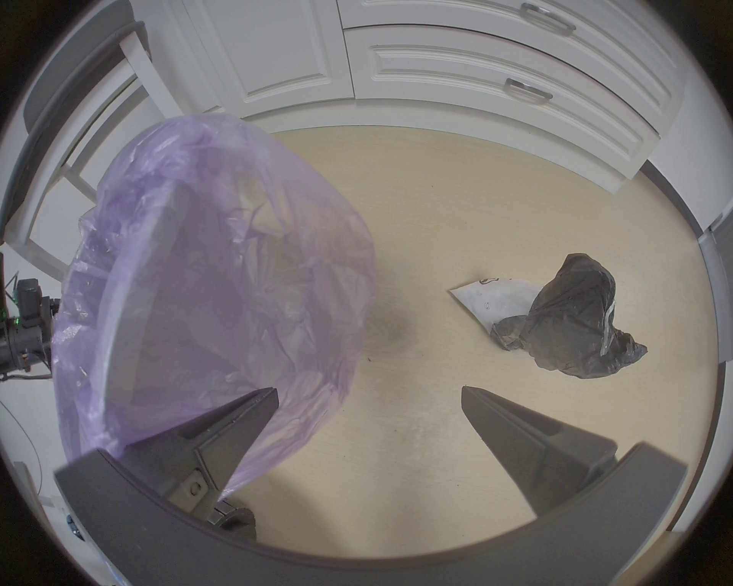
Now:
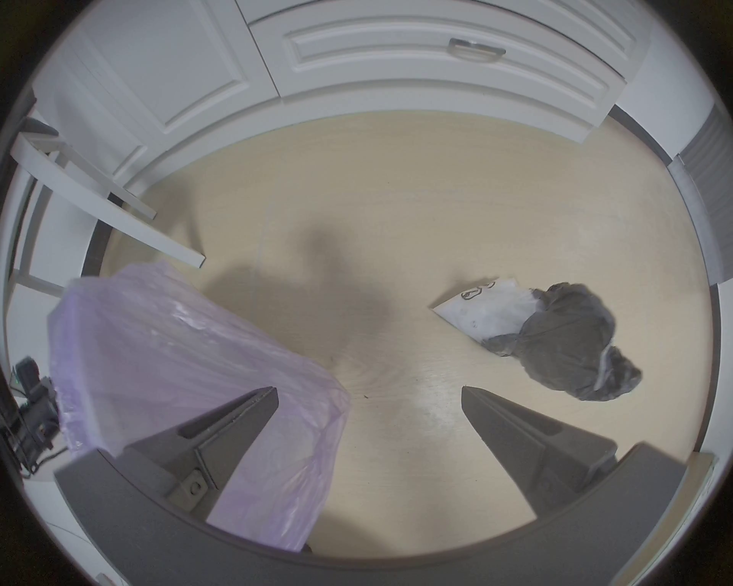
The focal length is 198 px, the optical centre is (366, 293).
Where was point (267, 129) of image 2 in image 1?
[336, 125]
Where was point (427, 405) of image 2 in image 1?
[427, 383]
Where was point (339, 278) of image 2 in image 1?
[372, 250]
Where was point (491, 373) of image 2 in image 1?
[495, 368]
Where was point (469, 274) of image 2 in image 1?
[489, 272]
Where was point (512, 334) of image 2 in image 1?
[521, 315]
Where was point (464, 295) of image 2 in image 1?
[482, 281]
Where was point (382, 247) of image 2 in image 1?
[416, 233]
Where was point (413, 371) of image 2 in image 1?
[421, 345]
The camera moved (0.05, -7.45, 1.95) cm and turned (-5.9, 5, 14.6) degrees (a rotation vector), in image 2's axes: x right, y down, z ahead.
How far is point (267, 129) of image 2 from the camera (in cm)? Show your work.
Match in image 1: (336, 125)
Lens distortion: too large to triangulate
Depth by eye ≈ 37.9 cm
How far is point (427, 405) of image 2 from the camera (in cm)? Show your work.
Match in image 1: (427, 383)
Lens distortion: too large to triangulate
Depth by eye ≈ 22.6 cm
